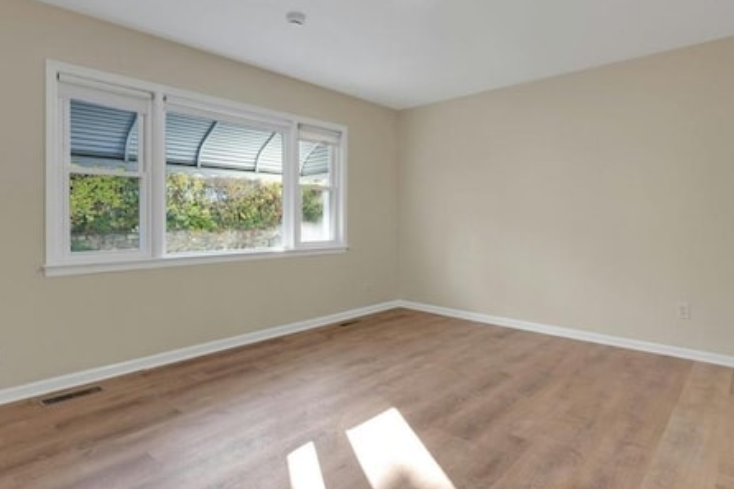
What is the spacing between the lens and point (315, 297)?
4.71 m

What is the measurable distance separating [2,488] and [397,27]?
3505 millimetres

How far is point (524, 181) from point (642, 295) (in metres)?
1.52

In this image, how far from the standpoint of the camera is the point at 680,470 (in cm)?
211

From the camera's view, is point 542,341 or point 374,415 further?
point 542,341

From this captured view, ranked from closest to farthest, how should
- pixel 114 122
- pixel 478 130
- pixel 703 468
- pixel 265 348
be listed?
pixel 703 468 → pixel 114 122 → pixel 265 348 → pixel 478 130

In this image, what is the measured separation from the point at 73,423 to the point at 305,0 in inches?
116

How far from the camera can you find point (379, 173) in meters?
5.43

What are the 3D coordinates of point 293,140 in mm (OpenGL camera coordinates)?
(-761, 1084, -4406)

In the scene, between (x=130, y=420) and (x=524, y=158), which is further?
(x=524, y=158)

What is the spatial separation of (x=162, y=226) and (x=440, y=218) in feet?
10.3

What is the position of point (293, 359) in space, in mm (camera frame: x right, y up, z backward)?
(-611, -953, -3631)

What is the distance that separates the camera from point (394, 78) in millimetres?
4335

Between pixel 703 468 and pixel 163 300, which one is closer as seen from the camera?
pixel 703 468

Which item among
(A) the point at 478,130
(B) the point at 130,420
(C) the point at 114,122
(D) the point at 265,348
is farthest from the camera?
(A) the point at 478,130

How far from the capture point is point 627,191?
12.8 ft

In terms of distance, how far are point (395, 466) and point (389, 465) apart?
0.03 meters

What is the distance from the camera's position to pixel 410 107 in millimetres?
5477

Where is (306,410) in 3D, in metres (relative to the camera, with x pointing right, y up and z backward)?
(-0.37, -1.02, -2.71)

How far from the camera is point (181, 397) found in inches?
114

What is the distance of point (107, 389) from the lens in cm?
300

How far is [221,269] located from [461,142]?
3.05 metres

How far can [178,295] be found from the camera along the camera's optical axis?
3583mm
